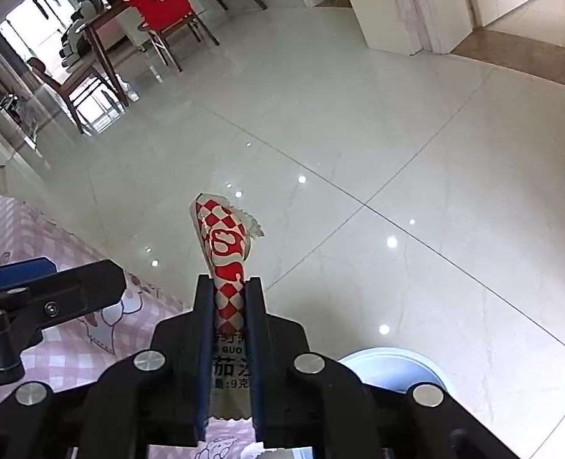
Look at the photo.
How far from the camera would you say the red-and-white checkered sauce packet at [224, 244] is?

0.12m

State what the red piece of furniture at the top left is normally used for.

Sitting on.

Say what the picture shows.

A black gripper is holding a crumpled checkered wrapper in a room with a shiny tiled floor.

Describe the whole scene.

A black gripper holds a crumpled wrapper with a red-and-white checkered pattern, above a round white container with a blue rim at the bottom of the view. The floor is covered in shiny, pale tiles that reflect several lights. Patterned pinkish fabric is on the left, and a red chair and dark wooden furniture stand in the background at the top left.

